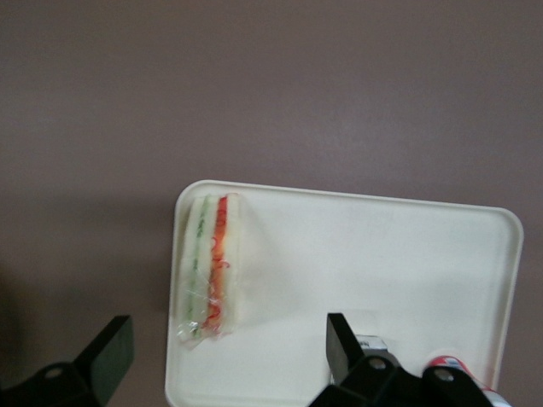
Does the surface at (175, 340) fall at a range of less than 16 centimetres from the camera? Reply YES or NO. NO
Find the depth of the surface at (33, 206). 34.8 centimetres
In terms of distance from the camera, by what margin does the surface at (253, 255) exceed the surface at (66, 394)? 27.6 centimetres
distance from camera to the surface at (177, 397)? 36.8 centimetres
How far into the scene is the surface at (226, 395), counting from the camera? 37.0 centimetres
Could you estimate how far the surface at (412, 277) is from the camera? 36.7 centimetres
